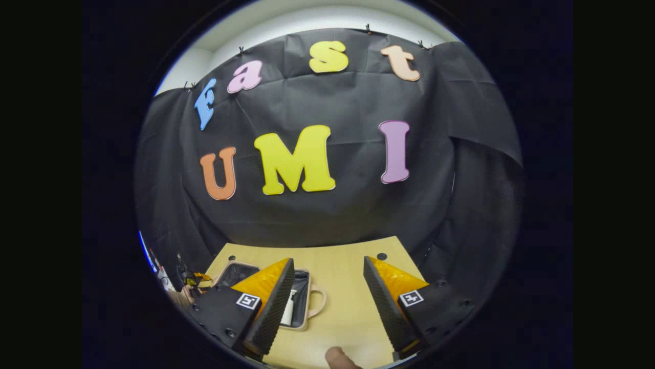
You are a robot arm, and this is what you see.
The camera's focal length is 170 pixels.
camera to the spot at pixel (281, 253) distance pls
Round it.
33 in.
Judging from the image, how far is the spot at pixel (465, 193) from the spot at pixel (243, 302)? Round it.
43 in.
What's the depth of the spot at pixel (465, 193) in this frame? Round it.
29 in.
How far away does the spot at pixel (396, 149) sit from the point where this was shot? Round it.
27 in.
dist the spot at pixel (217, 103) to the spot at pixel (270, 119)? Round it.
16 in.
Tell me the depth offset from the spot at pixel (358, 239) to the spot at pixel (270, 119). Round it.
-9 in.
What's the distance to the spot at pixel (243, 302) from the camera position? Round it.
3 in.
